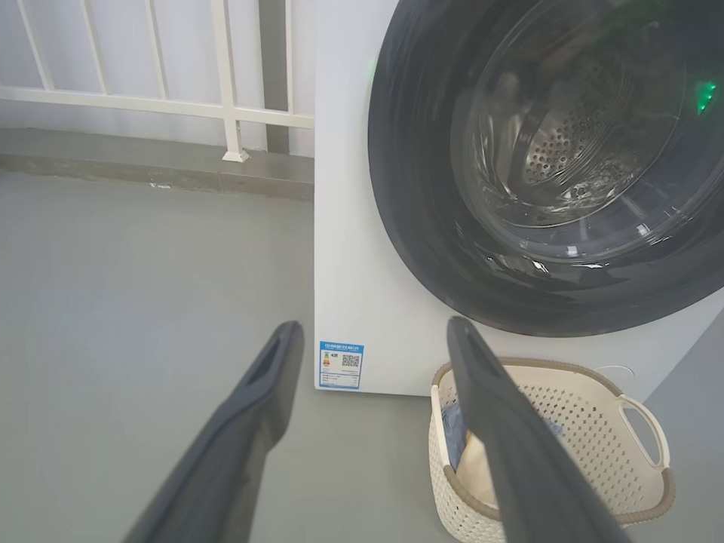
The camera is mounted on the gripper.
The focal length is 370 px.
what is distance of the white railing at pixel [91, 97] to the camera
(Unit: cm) 106 cm.
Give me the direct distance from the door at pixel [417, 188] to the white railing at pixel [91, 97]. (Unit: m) 1.14 m.
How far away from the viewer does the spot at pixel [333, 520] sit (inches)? 18 in.
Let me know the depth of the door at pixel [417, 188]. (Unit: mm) 376 mm.
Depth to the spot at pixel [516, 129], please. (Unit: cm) 40 cm.
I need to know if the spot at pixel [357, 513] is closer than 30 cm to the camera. Nope.
